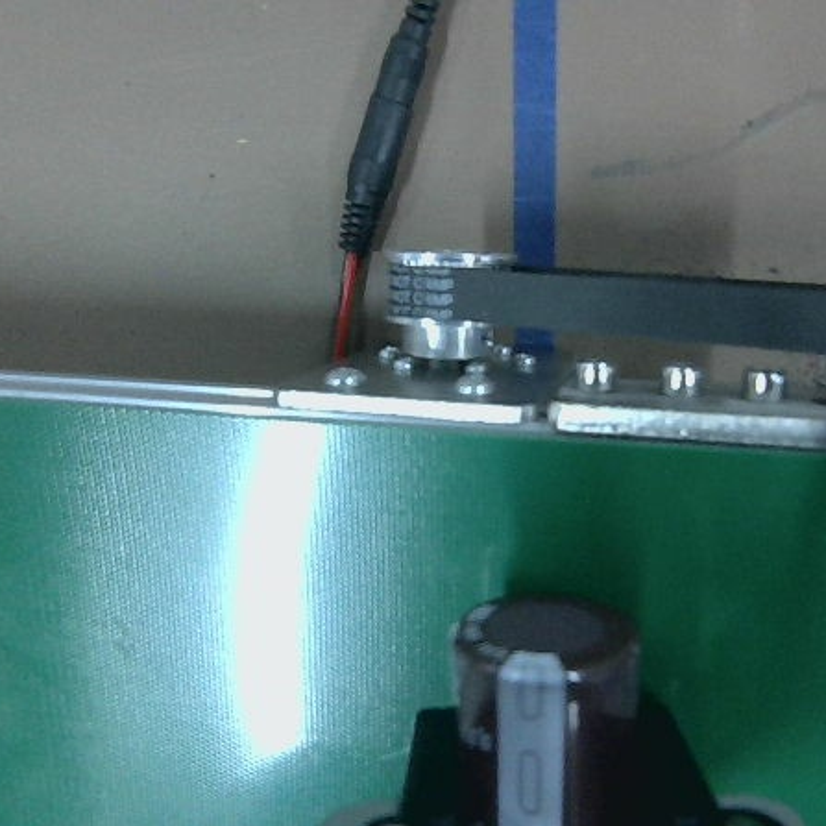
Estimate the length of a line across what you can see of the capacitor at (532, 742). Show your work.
Actual span ≈ 2.8 cm
Edges: (459, 742), (634, 742)
Span in pixels = 634 - 459 = 175 px
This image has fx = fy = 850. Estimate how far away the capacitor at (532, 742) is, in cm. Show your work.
Distance = focal length * actual span / span in pixels = 850 * 2.8 / 175 = 13.6 cm
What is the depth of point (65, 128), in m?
0.222
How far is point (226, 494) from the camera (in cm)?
16.1
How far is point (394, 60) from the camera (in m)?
0.195
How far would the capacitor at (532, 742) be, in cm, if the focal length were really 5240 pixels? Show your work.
Distance = focal length * actual span / span in pixels = 5240 * 2.8 / 175 = 83.8 cm
